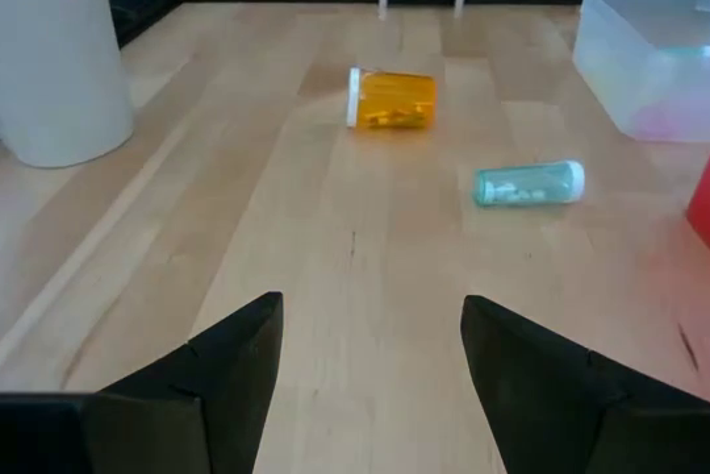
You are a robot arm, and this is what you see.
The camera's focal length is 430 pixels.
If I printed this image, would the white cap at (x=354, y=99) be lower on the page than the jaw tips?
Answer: no
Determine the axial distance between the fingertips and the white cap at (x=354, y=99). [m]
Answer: 0.262m
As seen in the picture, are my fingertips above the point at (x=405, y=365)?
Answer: yes
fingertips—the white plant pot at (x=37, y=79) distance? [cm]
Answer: 29.6cm
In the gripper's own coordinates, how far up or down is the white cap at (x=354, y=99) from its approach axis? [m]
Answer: 0.046m up
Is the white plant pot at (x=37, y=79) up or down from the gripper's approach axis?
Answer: up
